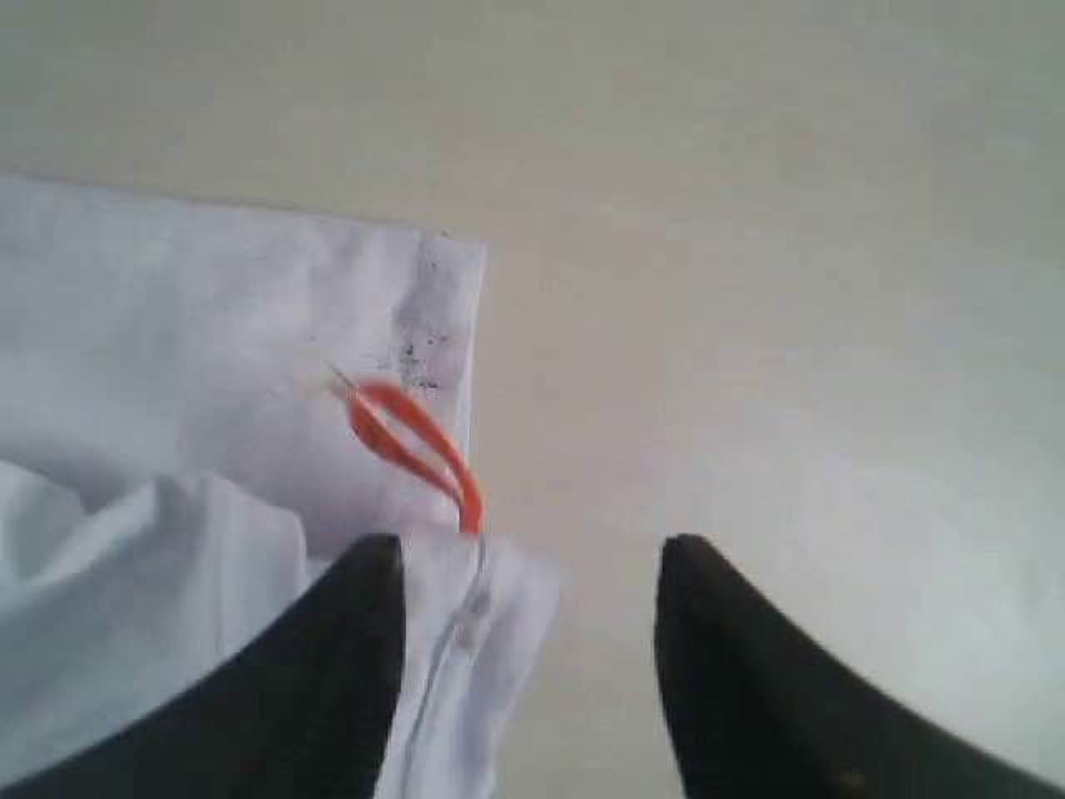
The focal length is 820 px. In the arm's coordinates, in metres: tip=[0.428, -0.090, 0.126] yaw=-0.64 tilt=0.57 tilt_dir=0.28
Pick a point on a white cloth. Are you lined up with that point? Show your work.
White cloth: at (175, 332)
Going straight down, the gripper lands at: (345, 501)
Gap right in the picture ≈ -0.051 m
Gap up in the picture ≈ 0.052 m
Picture right, in the arm's axes = (cos(yaw), sin(yaw)) = (cos(-0.64), sin(-0.64)) = (0.802, -0.597)
Picture up, in the arm's axes = (-sin(yaw), cos(yaw)) = (0.597, 0.802)
Move = gap right × picture right + gap up × picture up = -0.051 × (0.802, -0.597) + 0.052 × (0.597, 0.802) = (-0.010, 0.072) m
Target = tip + move = (0.428, -0.090) + (-0.010, 0.072) = (0.418, -0.018) m
Distance to move = √((-0.010)² + 0.072²) = 0.073 m
Lined up (within 0.02 m)? 0.073 ≥ 0.02, so no
